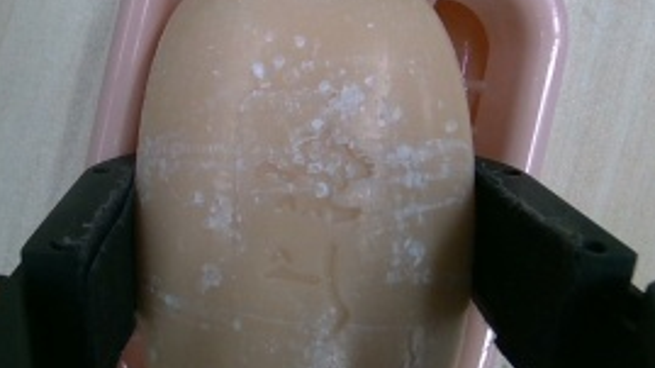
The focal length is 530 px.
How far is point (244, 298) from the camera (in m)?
0.075
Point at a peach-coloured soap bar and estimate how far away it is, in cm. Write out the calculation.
Position in the image: (305, 135)
Edge pixels: (140, 203), (471, 203)
Size in pixels = 471 - 140 = 331 px
True size ≈ 5.1 cm
Depth = focal length * true size / size in pixels = 530 * 5.1 / 331 = 8.2 cm
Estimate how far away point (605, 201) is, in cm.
13.4
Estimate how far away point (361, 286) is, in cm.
7.5
